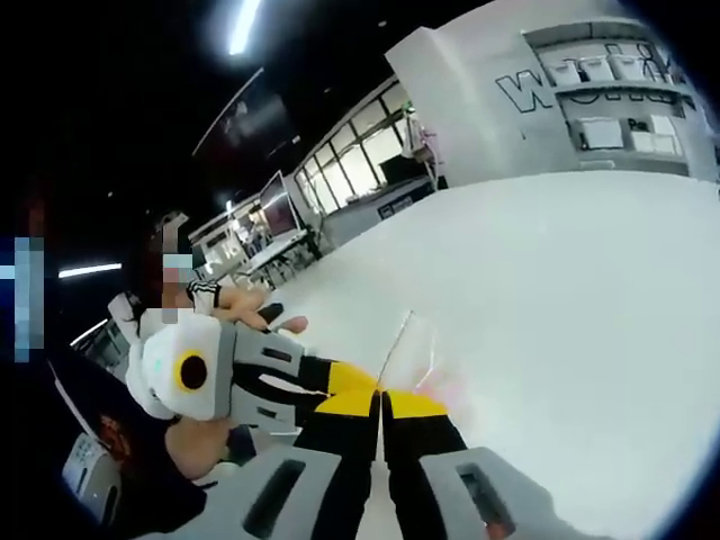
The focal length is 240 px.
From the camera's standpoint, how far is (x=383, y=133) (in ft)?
11.65

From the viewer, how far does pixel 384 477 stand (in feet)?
0.47

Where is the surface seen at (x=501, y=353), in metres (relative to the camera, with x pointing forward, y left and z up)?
(0.206, -0.128, -0.073)

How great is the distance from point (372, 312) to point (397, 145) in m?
3.94

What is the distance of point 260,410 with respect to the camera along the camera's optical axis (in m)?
0.14

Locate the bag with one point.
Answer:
[407, 351]

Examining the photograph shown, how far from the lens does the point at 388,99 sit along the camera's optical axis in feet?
9.96

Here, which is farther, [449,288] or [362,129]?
[362,129]

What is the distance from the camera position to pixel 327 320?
0.44 m

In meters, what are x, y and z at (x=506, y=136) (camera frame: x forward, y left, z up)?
(1.804, -1.348, 1.462)

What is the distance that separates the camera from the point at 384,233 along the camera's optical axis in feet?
2.85

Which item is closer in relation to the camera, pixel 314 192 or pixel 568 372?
pixel 568 372

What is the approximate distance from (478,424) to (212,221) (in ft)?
20.22

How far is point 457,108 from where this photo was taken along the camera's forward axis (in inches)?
77.08

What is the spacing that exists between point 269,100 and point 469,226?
74.9 centimetres

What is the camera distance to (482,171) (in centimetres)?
224.6

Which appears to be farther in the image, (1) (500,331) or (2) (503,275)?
(2) (503,275)

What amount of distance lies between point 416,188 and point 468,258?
2539 millimetres
